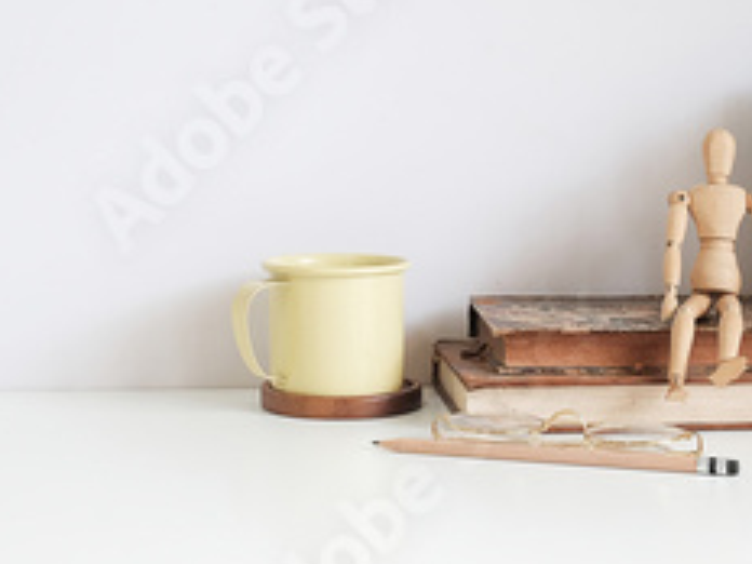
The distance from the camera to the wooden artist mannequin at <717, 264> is 1.37 meters.
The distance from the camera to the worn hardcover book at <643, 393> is 1.35 meters.
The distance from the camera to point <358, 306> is 1.38 meters.
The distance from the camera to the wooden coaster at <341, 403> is 1.37 meters.
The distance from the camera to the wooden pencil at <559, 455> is 1.26 meters.
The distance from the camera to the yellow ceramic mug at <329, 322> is 1.38 meters.
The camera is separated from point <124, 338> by 1.48 meters.
